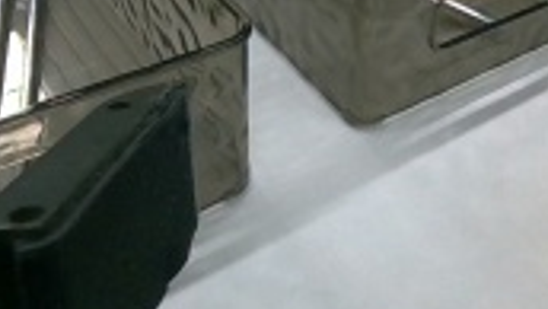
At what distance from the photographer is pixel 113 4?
351mm

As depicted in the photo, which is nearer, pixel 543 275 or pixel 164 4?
pixel 543 275

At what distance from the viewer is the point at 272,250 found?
0.848 ft

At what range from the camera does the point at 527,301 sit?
0.780 feet

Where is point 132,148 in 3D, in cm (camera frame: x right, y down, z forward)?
(-1.6, -0.1, 8.6)

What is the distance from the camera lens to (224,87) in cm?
23.0

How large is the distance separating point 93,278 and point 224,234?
187 mm

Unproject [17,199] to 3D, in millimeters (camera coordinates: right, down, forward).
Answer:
(-24, 4, 74)

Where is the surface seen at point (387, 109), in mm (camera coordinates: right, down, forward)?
(49, -19, 297)

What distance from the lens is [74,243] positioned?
73mm

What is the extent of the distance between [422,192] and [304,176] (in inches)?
1.87

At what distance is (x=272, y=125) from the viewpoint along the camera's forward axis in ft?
0.992

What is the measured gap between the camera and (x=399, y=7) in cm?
25.7

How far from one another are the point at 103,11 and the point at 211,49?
15.5 cm

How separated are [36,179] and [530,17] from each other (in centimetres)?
28.2

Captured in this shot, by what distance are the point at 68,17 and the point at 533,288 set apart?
0.815 ft

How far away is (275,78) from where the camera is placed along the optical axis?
1.065ft

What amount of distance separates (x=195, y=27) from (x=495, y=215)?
0.444ft

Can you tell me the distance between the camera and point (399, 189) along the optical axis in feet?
0.904
